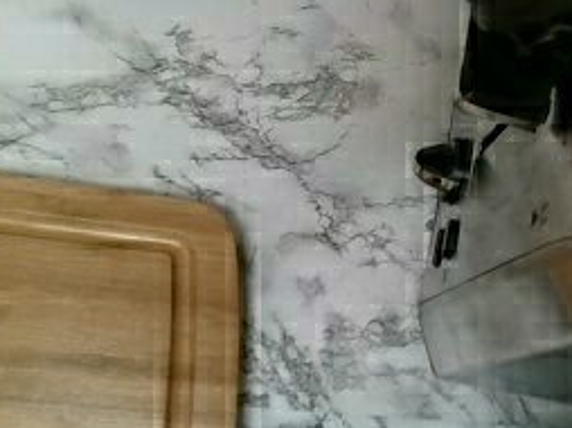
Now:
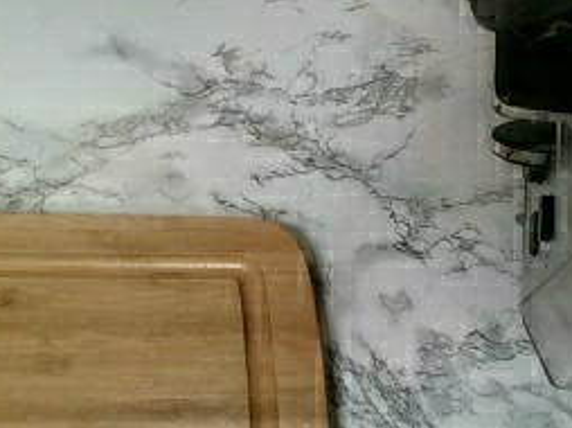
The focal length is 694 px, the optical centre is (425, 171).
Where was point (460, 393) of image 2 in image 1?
[355, 371]
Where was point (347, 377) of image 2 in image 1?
[258, 348]
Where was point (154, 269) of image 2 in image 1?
[94, 236]
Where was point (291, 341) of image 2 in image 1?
[214, 315]
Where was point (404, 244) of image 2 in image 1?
[324, 235]
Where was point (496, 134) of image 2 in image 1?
[421, 154]
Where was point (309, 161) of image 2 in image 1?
[247, 148]
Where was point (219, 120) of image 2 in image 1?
[166, 99]
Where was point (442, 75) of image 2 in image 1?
[379, 84]
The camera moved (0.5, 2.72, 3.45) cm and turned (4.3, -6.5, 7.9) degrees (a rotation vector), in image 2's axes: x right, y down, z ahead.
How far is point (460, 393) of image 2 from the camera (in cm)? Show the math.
Match in image 1: (355, 371)
Lens distortion: small
With the camera's turn undone = (355, 371) rotated by (-4.3, 6.5, -7.9) degrees = (465, 431)
Parallax in y = 431 − 393 = 38 px
Pixels from centre = 431 − 171 = 260 px
Depth = (focal length × move down − pixels from centre × move ahead) ÷ parallax = (694 × 2.72 − 260 × 3.45) ÷ 38 = (1887.68 − 897) ÷ 38 = 990.68 ÷ 38 = 26.1 cm
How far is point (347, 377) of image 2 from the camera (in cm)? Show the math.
Match in image 1: (258, 348)
Lens distortion: small
With the camera's turn undone = (258, 348) rotated by (-4.3, 6.5, -7.9) degrees = (366, 417)
Parallax in y = 417 − 377 = 40 px
Pixels from centre = 417 − 171 = 246 px
Depth = (focal length × move down − pixels from centre × move ahead) ÷ parallax = (694 × 2.72 − 246 × 3.45) ÷ 40 = (1887.68 − 848.7) ÷ 40 = 1038.98 ÷ 40 = 26.0 cm
